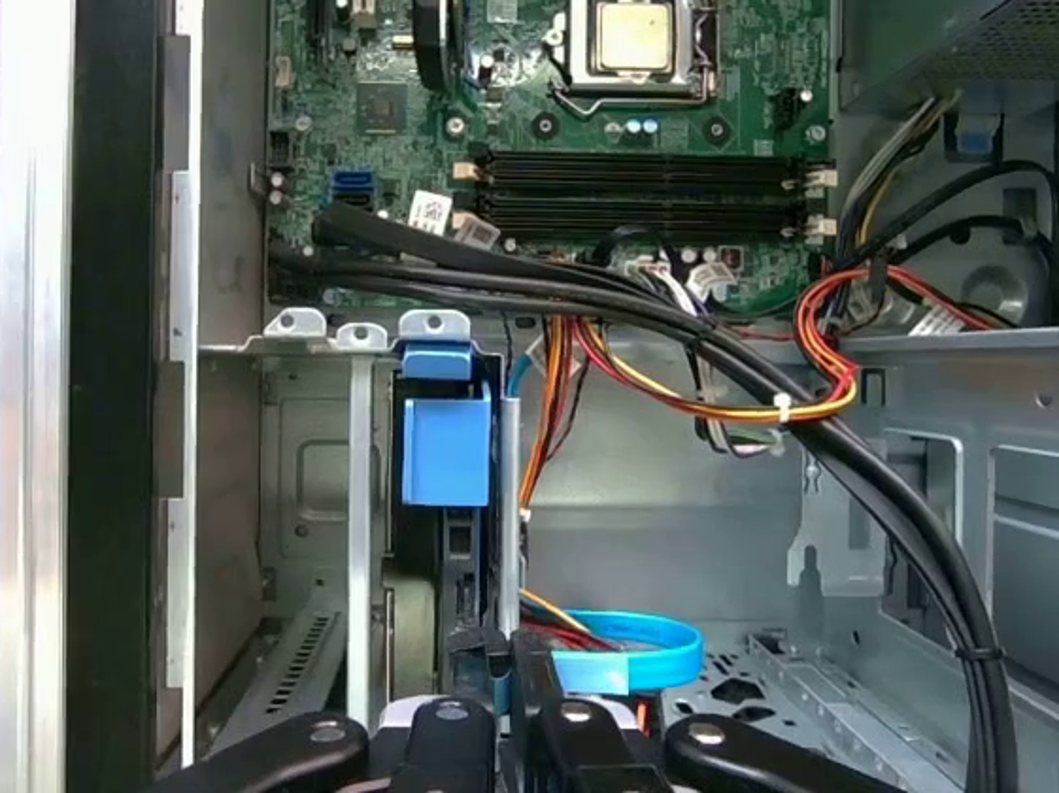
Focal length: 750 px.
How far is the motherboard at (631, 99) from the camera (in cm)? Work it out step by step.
Real size ≈ 24.5 cm
Edges: (269, 80), (828, 110)
Apparent size = sqrt((828 - 269)^2 + (110 - 80)^2) = 560 px
Depth = focal length * real size / apparent size = 750 * 24.5 / 560 = 32.8 cm
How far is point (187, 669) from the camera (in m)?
0.173
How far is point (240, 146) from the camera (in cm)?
28.8
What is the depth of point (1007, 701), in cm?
20.0
